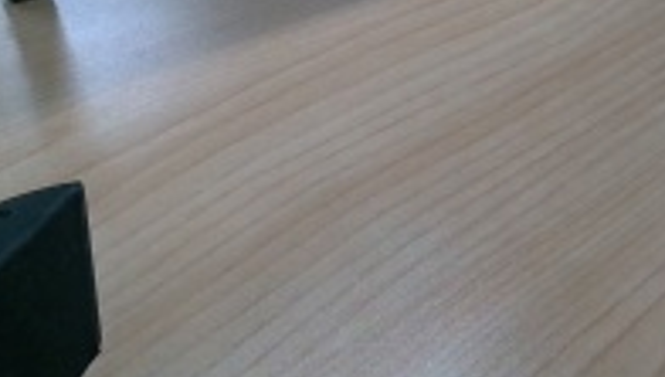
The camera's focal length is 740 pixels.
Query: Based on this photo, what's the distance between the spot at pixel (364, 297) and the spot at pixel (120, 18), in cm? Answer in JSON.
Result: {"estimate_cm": 14.9}
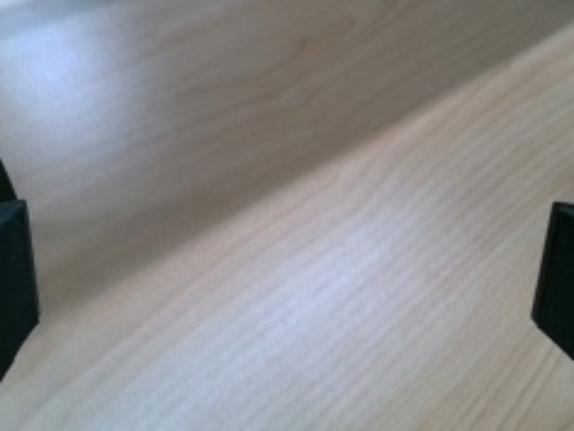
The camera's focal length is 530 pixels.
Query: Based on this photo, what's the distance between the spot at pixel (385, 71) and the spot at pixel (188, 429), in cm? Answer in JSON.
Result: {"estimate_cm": 27.2}
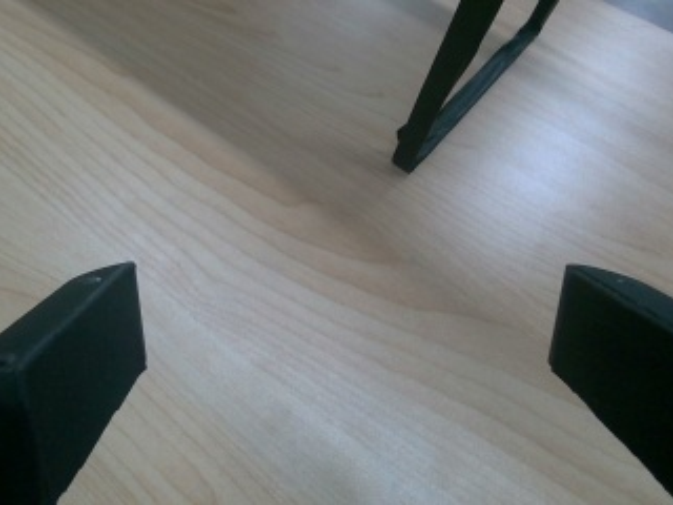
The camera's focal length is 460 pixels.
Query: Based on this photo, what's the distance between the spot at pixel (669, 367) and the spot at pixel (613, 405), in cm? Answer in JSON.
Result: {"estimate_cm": 1.5}
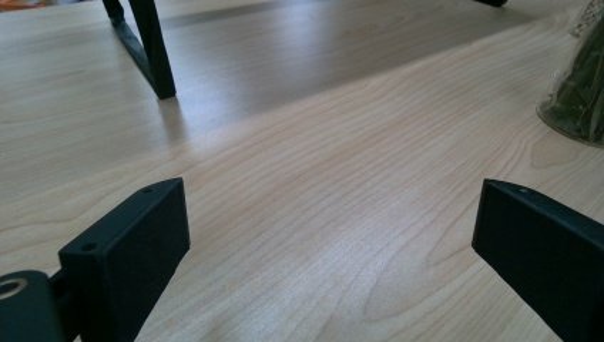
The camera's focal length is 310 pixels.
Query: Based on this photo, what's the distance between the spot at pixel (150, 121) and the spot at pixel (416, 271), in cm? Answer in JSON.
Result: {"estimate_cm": 22.5}
